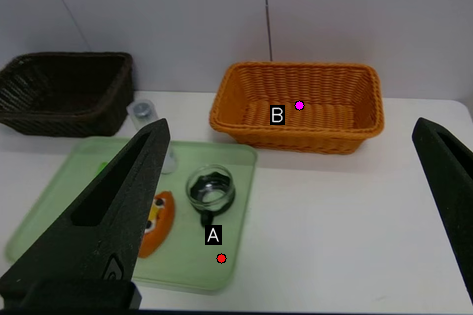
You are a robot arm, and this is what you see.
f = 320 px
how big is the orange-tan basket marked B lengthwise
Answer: about 11.5 inches
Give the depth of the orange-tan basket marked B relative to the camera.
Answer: about 26.5 inches
